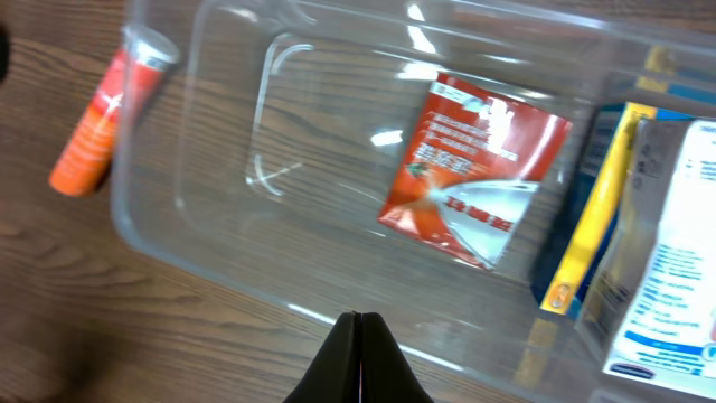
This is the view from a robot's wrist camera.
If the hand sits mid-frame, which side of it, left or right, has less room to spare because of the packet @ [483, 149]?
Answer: Right
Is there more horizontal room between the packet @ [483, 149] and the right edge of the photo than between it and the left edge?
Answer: No
